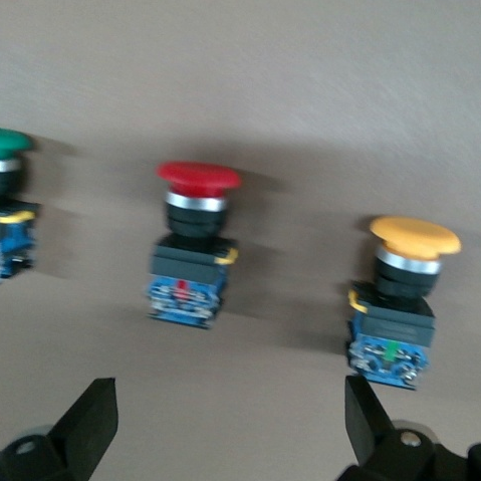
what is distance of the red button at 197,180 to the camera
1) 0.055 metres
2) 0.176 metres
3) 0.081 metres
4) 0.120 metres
2) 0.176 metres
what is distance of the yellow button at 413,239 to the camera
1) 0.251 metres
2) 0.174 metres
2) 0.174 metres
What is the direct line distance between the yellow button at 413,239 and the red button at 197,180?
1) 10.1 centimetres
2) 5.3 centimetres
1) 10.1 centimetres
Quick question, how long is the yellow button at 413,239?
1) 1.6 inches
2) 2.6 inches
1) 1.6 inches
